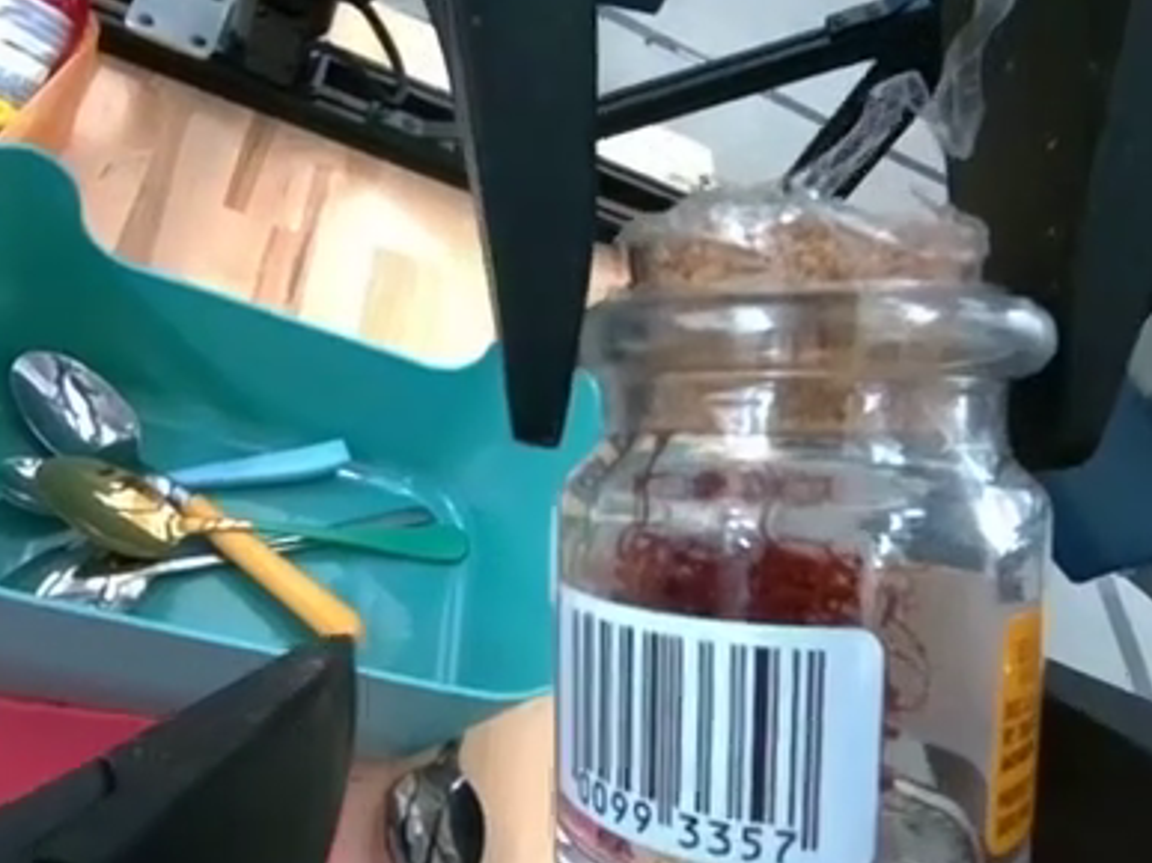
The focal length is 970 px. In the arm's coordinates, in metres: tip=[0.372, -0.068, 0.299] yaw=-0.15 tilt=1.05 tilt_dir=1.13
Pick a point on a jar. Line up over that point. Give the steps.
Jar: pixel (814, 602)
Where the gripper would land: (654, 671)
Offset right in the picture: about -0.014 m (as if seen from straight overhead; perspective puts the point's pixel right of the landing spot)
Offset up in the picture: about -0.016 m (as if seen from straight overhead; perspective puts the point's pixel above the landing spot)
Picture right, in the arm's axes = (cos(yaw), sin(yaw)) = (cos(-0.15), sin(-0.15)) = (0.989, -0.149)
Picture up, in the arm's axes = (-sin(yaw), cos(yaw)) = (0.149, 0.989)
Move = offset right * picture right + offset up * picture up = -0.014 * (0.989, -0.149) + (-0.016) * (0.149, 0.989) = (-0.016, -0.014) m
New position = tip + move = (0.372, -0.068) + (-0.016, -0.014) = (0.356, -0.082) m
Distance to move = sqrt((-0.016)^2 + (-0.014)^2) = 0.021 m
Lined up before moving (within 0.02 m)? 0.021 >= 0.02, so no
